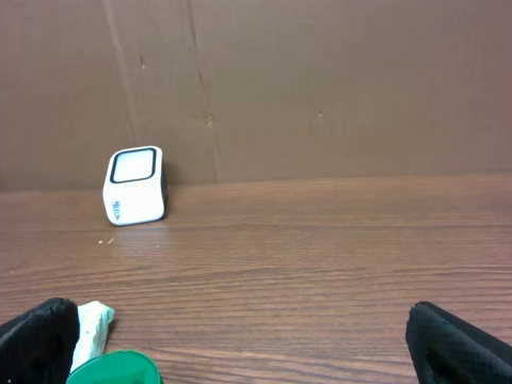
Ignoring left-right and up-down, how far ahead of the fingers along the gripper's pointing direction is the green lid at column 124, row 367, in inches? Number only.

2.7

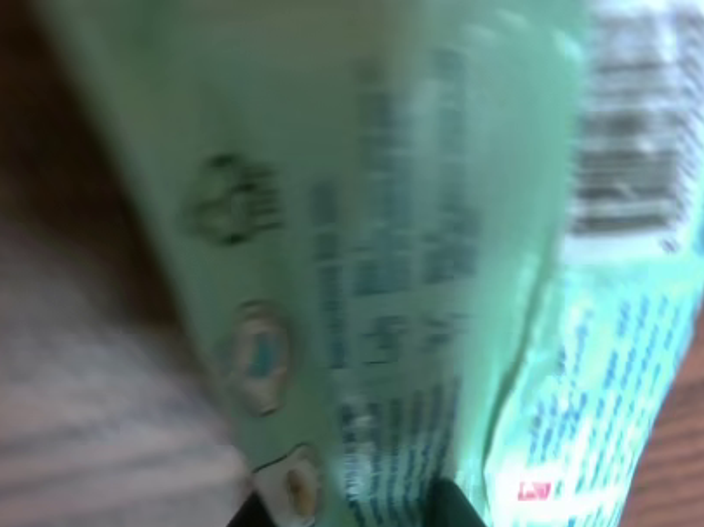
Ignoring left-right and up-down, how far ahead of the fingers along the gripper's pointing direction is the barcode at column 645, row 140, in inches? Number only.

0.5

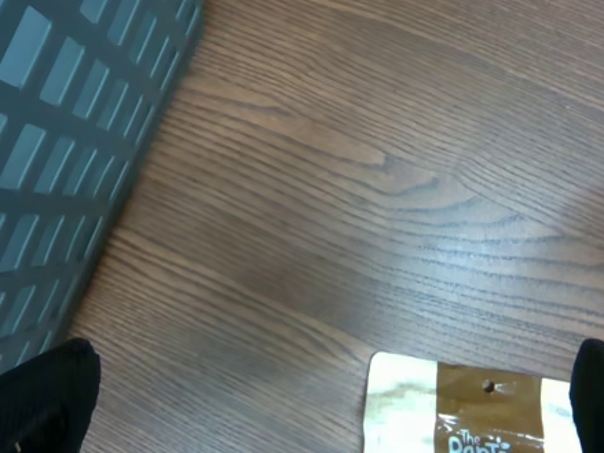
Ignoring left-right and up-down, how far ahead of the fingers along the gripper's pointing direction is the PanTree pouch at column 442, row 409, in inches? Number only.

4.9

